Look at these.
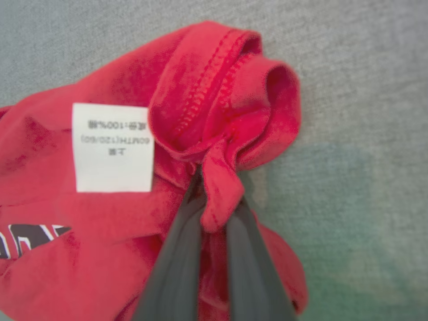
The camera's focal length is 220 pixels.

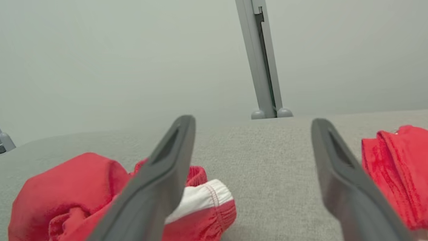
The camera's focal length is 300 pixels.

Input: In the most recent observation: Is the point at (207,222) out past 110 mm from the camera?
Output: Yes.
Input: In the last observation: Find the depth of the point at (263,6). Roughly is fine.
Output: 650 mm.
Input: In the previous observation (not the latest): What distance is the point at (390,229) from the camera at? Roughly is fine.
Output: 72 mm.
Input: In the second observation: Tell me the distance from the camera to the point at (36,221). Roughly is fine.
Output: 263 mm.
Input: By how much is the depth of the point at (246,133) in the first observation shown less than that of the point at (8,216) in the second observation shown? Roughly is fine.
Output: 319 mm.
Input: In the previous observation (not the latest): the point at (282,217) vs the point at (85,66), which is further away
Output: The point at (85,66).
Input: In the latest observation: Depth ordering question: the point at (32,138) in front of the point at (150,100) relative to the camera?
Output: No.
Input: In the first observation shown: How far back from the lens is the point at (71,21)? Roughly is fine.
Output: 126 mm.
